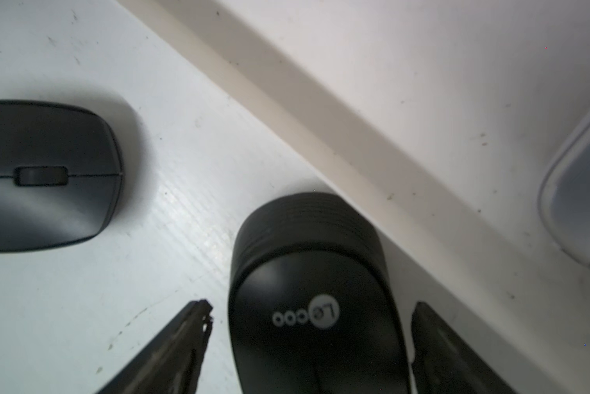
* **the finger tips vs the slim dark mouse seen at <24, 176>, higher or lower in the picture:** lower
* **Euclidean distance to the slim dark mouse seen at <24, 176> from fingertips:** 4.5 inches
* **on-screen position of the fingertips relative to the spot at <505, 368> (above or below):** above
